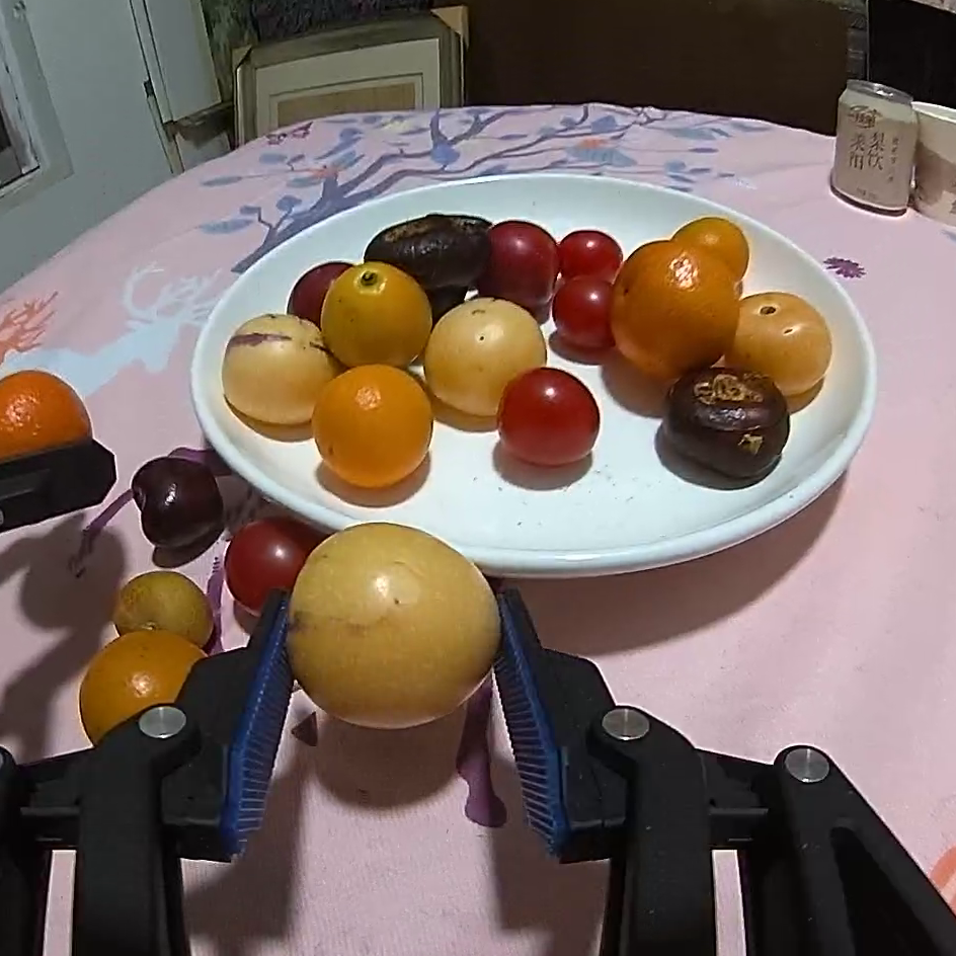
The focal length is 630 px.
- How wide is the red tomato at pixel 547,409, so I know how far to open the claw? Reply in plain English.
- Maybe 2.9 cm.
- Find which of the pink cloth and the large orange at pixel 671,295 lies farther from the camera. Reply in plain English.
- I think the large orange.
